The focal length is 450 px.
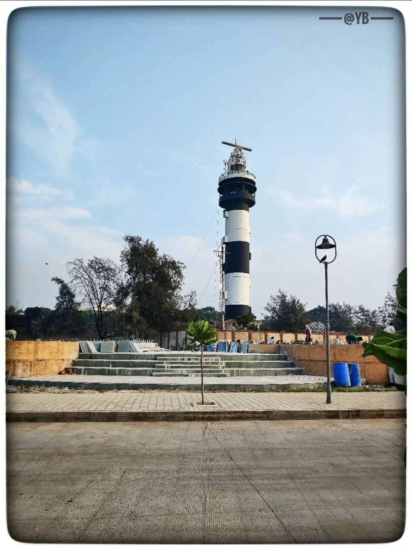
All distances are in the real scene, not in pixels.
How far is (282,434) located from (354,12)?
20.1 ft

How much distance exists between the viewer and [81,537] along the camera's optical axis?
297 centimetres

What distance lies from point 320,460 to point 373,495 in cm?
141

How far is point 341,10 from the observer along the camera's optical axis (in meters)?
2.21

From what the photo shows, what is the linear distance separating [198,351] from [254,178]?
34.4 meters

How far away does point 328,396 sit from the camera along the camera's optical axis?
9.74 metres

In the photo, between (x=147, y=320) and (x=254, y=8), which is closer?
(x=254, y=8)

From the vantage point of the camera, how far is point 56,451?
229 inches

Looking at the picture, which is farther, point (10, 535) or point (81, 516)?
point (81, 516)

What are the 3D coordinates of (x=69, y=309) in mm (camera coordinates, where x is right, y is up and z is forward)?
(-10017, -2564, 33156)

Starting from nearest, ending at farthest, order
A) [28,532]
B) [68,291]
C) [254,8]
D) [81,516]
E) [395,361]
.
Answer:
1. [395,361]
2. [254,8]
3. [28,532]
4. [81,516]
5. [68,291]

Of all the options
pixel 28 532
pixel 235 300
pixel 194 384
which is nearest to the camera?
pixel 28 532

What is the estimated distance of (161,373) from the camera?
48.6 feet

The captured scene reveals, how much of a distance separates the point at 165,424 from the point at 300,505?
449 cm

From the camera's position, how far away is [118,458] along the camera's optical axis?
547cm

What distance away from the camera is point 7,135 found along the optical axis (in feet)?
7.09

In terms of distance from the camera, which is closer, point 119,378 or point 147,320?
point 119,378

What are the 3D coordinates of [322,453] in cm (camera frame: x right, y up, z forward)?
(147, -226, 570)

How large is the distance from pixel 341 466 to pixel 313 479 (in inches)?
28.5

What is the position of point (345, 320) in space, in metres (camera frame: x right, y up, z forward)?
(17.55, -5.80, 56.97)

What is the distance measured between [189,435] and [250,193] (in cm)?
4597

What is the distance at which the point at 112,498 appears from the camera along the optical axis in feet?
13.0

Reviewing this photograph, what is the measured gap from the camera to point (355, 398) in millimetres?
10742
